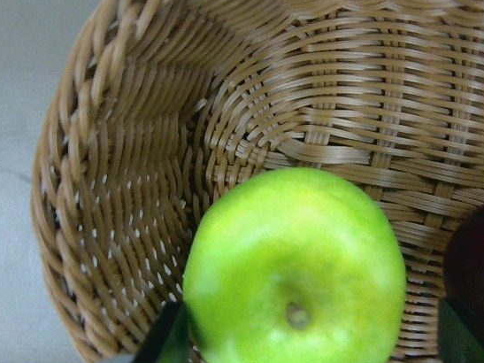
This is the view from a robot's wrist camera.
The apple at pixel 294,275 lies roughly 3.4 centimeters from the fingertips.
